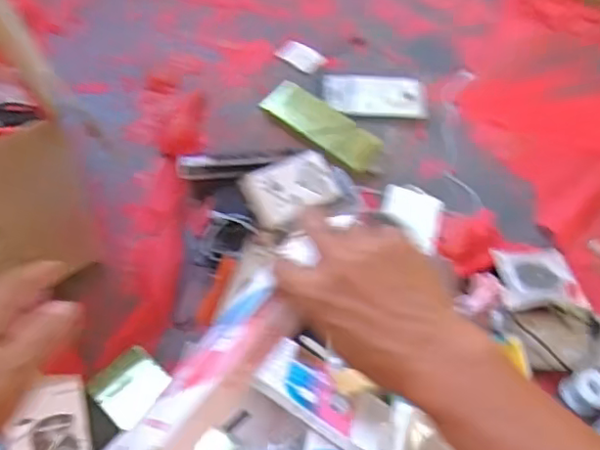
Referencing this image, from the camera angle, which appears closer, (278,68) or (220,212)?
(220,212)

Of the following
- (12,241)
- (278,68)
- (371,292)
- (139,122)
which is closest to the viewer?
(371,292)

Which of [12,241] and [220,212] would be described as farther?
[220,212]

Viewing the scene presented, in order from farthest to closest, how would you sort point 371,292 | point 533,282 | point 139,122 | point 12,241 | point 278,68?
point 278,68 > point 139,122 > point 533,282 > point 12,241 > point 371,292

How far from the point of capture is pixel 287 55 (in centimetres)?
108.0

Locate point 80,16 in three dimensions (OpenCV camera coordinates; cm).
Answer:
(-39.4, -37.6, 109.4)

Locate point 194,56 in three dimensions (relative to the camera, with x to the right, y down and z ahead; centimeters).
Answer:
(-18.6, -29.8, 107.2)

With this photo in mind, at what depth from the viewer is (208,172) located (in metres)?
0.885

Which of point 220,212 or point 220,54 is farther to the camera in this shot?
point 220,54

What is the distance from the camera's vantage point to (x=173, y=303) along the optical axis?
82.1 cm

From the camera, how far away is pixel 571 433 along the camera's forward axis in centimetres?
27.6

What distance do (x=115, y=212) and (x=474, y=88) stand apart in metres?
0.632

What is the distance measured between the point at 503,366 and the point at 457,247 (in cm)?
60.8

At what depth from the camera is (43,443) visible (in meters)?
0.666

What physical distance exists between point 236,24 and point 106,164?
386mm

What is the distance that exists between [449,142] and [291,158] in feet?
0.952

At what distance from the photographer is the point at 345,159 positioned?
3.084ft

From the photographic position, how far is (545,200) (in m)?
1.015

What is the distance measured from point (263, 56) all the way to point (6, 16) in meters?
0.465

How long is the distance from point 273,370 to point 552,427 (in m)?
0.456

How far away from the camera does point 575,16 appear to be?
1236 millimetres

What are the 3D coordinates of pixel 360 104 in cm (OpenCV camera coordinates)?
(10.2, -20.2, 101.8)

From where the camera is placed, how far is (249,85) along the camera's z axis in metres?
1.027
